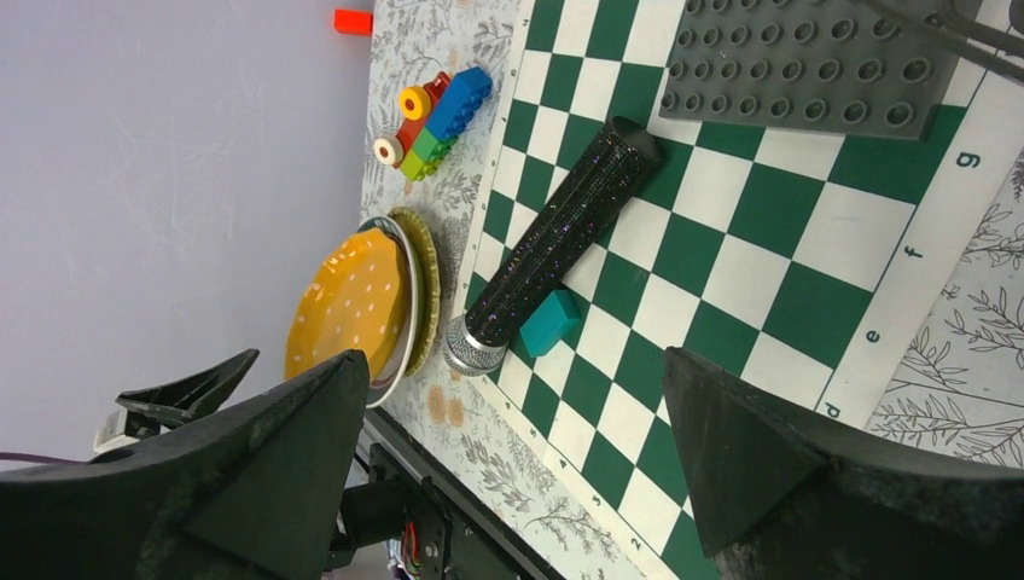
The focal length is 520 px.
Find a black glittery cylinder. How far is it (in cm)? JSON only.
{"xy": [620, 160], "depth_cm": 28.2}
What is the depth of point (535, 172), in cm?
39.5
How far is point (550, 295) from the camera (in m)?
0.361
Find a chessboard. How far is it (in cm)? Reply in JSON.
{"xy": [773, 260], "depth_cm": 24.7}
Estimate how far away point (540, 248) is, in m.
0.332
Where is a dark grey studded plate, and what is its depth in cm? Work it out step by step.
Pixel: (804, 65)
Endpoints: (672, 51), (950, 75)
Span in pixels = √((950 - 672)² + (75 - 51)²) = 279 px
Physical span ≈ 12.8 cm
Depth = focal length × physical span / span in pixels = 520 × 12.8 / 279 = 23.9 cm
